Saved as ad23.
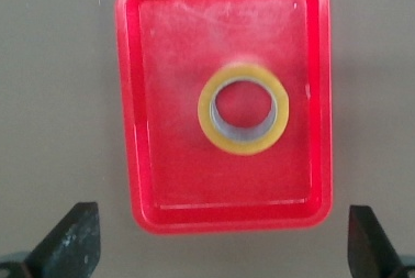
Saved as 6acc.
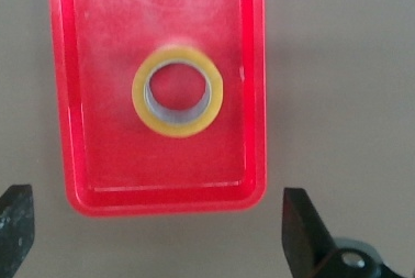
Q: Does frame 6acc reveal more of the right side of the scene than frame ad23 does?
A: Yes.
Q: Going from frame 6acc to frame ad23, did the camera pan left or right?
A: Left.
